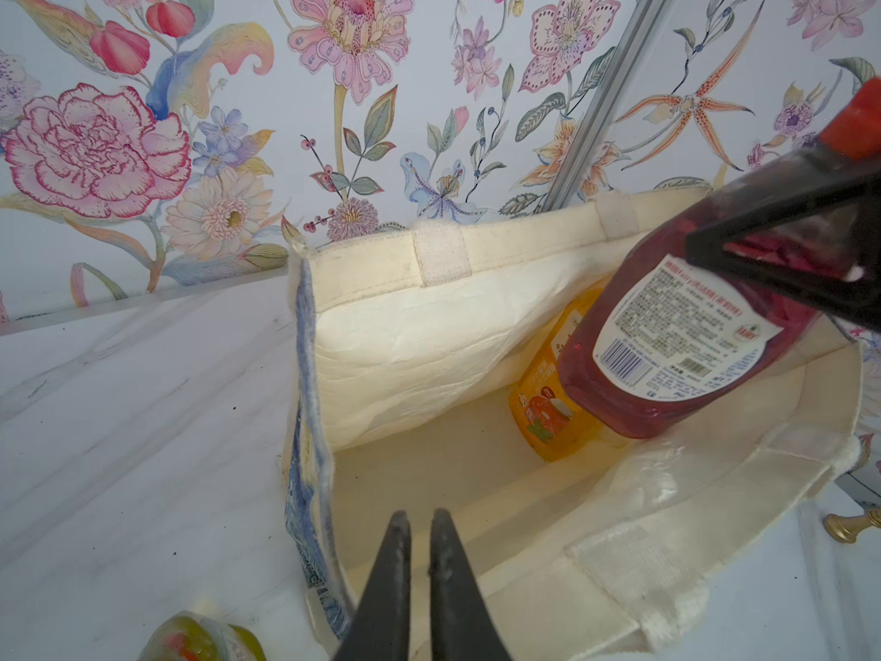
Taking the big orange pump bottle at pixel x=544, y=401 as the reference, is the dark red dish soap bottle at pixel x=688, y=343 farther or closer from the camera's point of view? closer
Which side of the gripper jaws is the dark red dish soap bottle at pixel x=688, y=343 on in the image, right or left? right
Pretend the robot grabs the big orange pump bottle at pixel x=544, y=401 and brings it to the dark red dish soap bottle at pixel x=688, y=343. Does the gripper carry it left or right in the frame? right
